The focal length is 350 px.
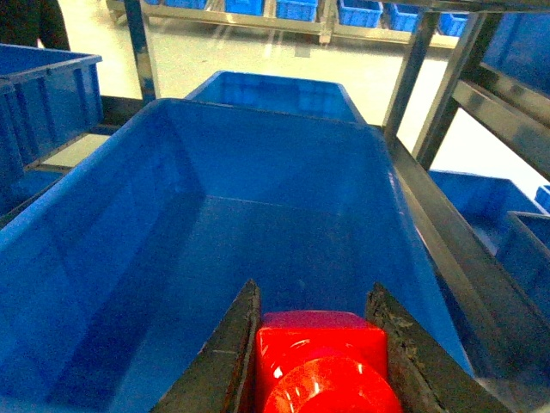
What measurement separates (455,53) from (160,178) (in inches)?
28.39

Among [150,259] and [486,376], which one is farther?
[150,259]

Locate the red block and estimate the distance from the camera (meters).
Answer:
(322, 366), 0.068 meters

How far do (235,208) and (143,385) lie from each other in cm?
30.5

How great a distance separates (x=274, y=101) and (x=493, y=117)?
507mm

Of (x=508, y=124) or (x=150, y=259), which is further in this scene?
(x=508, y=124)

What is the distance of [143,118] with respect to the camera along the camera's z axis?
1.491 ft

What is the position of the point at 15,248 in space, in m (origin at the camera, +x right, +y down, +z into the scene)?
(-0.194, 0.024, 0.255)

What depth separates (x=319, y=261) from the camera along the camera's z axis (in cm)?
50.9

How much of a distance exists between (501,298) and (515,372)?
10.5 cm

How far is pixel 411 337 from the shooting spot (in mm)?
73

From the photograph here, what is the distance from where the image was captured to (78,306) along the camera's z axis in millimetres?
335

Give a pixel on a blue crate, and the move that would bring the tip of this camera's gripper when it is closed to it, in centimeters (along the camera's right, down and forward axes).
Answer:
(216, 259), offset (-9.8, 3.9, 39.0)

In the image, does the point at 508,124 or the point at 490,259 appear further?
the point at 508,124

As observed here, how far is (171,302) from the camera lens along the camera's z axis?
1.391 ft

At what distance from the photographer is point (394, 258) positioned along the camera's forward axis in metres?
0.322

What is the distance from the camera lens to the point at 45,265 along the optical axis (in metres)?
0.286

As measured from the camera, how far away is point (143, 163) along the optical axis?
457 millimetres

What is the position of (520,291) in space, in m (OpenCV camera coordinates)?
(0.311, 0.097, 0.442)
